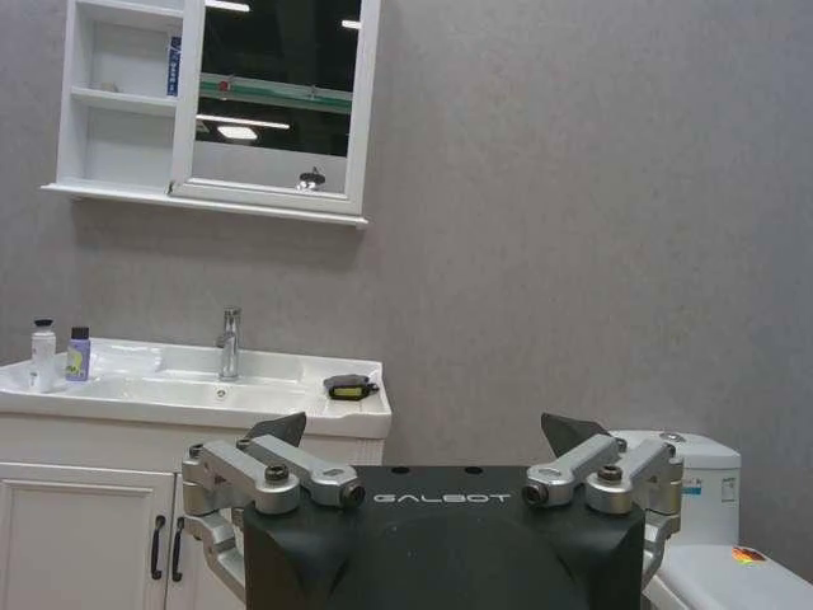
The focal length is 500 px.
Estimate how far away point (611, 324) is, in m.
1.426
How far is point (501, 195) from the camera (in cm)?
137.3
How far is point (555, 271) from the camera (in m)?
1.401
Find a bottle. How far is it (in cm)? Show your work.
Position in the image: (78, 362)
Edge pixels: (76, 381), (79, 327)
Size in the image = √((79 - 76)² + (381 - 327)²) = 54 px
Actual size ≈ 12.6 cm
Depth = focal length × actual size / size in the image = 500 × 12.6 / 54 = 116.7 cm
